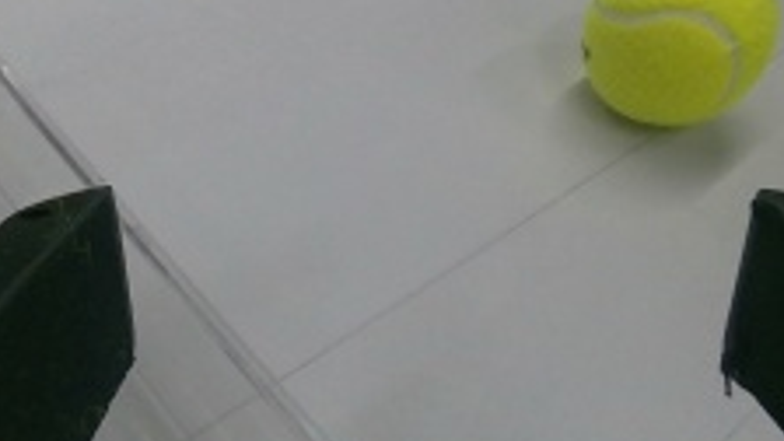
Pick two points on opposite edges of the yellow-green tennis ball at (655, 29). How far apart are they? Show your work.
Actual size ≈ 6.2 cm
Edges: (586, 29), (775, 29)
Apparent size = 775 - 586 = 189 px
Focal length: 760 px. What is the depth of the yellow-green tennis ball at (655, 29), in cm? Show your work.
Distance from the camera = focal length * actual size / apparent size = 760 * 6.2 / 189 = 24.9 cm
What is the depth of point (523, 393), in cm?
21.2
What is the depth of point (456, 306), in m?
0.230
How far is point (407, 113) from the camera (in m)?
0.284
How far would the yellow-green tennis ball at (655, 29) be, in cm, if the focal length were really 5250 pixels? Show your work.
Distance from the camera = focal length * actual size / apparent size = 5250 * 6.2 / 189 = 172.2 cm
